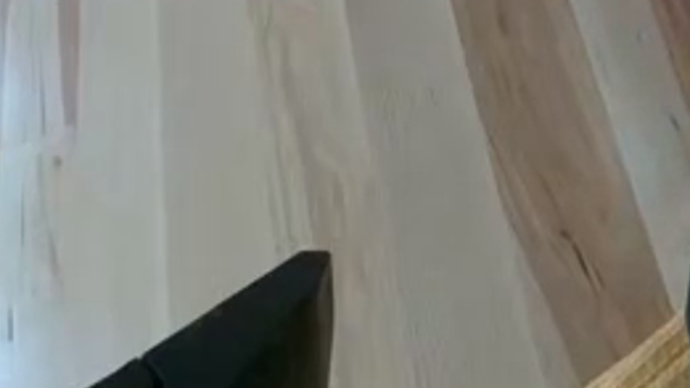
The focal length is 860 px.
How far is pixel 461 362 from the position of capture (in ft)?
0.93

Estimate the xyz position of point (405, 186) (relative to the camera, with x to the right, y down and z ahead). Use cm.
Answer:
(2.3, -0.3, 31.7)

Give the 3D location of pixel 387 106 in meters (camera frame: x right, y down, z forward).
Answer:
(0.017, -0.034, 0.334)

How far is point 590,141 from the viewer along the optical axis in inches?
11.47

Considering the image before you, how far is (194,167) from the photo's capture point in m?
0.36

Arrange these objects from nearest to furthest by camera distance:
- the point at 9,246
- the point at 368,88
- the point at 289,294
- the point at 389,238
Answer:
the point at 289,294 → the point at 389,238 → the point at 368,88 → the point at 9,246

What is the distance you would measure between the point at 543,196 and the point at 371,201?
0.07 metres

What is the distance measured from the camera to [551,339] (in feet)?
0.90

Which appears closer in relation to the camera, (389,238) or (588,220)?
(588,220)

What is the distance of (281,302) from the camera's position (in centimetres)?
8.9

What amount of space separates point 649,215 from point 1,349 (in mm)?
266

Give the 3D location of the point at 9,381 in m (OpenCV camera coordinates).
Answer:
(-0.133, 0.075, 0.366)

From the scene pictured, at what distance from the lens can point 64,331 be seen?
36.3 cm

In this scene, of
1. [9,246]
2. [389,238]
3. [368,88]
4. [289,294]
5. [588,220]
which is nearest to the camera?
[289,294]

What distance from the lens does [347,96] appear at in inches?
13.55

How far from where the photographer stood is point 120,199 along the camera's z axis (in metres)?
0.38

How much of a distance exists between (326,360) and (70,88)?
1.133 ft

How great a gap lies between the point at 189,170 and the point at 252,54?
0.06 metres

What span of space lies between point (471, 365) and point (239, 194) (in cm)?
12.1

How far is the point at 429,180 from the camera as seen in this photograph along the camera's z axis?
12.36 inches

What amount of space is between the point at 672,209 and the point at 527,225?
49mm

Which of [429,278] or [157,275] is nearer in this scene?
[429,278]

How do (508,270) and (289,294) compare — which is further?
(508,270)
